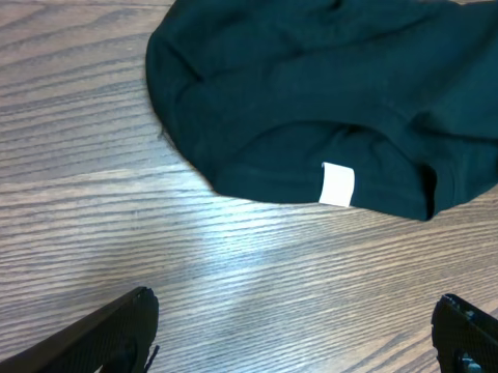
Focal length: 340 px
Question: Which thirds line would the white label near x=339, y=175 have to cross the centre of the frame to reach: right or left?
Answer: left

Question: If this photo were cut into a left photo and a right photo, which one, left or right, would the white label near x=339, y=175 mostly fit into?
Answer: right

